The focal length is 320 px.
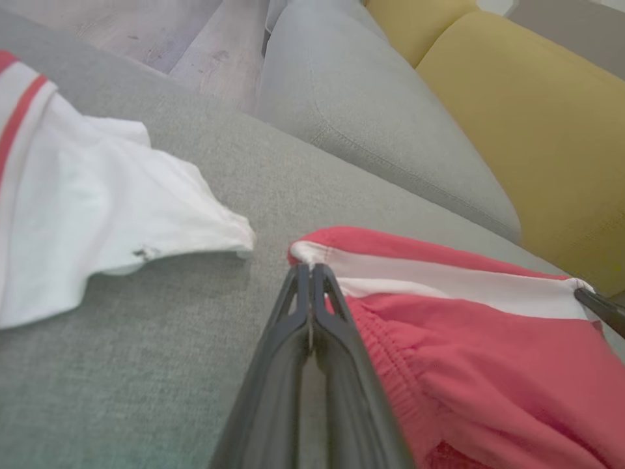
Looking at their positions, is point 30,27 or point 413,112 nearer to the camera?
point 30,27

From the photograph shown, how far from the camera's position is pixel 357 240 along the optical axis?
13.2 cm

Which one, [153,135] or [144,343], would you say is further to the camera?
[153,135]

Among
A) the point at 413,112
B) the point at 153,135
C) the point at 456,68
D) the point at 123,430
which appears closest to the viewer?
the point at 123,430

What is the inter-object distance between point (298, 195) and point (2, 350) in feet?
0.562

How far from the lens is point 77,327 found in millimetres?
105

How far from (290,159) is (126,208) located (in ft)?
0.518

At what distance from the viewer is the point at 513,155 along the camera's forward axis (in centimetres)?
83.4

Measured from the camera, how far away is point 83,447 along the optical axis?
0.087m

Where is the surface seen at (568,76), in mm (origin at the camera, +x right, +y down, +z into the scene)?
(640, -397, 793)

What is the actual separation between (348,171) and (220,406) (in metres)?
0.240

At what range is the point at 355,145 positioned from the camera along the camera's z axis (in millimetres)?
501

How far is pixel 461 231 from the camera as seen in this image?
35.5cm

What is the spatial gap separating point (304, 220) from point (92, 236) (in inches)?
4.82

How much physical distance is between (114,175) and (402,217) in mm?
232

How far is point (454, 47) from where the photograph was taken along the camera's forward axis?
1240mm

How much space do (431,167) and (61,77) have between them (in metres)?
0.529

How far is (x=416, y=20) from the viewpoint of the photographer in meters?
1.545

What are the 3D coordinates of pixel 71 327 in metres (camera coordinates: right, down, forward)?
(-0.082, 0.032, 0.104)

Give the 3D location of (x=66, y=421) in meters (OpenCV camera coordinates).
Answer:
(-0.074, 0.056, 0.089)

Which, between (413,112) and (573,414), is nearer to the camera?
(573,414)

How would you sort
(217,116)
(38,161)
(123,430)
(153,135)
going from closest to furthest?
(123,430)
(38,161)
(153,135)
(217,116)

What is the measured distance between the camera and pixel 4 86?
0.114 meters
